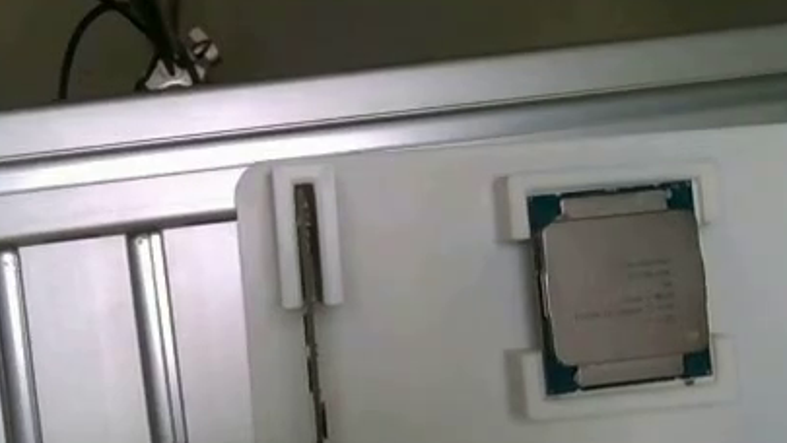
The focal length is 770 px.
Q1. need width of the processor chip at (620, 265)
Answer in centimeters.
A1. 4.4 cm.

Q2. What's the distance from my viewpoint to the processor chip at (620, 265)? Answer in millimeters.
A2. 198 mm.

